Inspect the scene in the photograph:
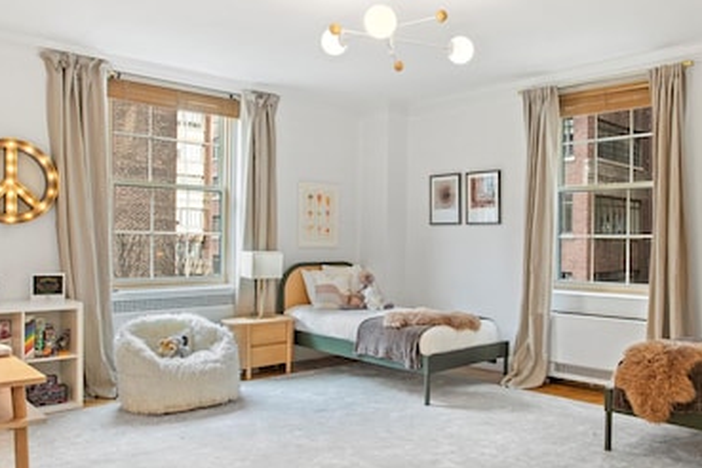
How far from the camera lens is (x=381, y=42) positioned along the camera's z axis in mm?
4923

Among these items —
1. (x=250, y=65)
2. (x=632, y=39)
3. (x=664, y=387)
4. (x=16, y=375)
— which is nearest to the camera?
(x=16, y=375)

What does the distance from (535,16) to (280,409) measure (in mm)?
3171

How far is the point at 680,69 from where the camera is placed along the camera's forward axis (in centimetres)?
467

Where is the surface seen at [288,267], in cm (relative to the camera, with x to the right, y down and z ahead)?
(-60, 33, 658)

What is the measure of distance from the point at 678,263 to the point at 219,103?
13.6 feet

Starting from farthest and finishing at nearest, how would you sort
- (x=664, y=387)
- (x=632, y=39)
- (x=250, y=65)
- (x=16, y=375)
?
(x=250, y=65) → (x=632, y=39) → (x=664, y=387) → (x=16, y=375)

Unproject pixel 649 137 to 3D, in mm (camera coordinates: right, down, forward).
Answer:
(2390, -770, 5081)

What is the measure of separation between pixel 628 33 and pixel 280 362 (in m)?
3.92

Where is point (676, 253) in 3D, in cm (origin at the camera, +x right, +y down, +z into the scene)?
(236, 14, 458)

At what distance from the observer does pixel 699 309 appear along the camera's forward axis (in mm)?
4610

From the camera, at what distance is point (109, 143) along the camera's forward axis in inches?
224

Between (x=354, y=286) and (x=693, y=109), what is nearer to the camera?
(x=693, y=109)

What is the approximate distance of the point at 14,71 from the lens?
5.07 m

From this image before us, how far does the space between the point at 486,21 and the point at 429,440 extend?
270 centimetres

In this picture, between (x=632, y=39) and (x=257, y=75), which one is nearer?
(x=632, y=39)

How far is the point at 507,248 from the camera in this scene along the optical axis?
6.05 meters

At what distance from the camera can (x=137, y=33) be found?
487 cm

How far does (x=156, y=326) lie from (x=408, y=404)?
1985 mm

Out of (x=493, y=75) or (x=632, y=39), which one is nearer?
(x=632, y=39)

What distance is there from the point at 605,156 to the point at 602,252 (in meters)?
0.80

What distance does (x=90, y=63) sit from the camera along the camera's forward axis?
530 centimetres

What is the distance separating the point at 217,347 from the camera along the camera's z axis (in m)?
5.00
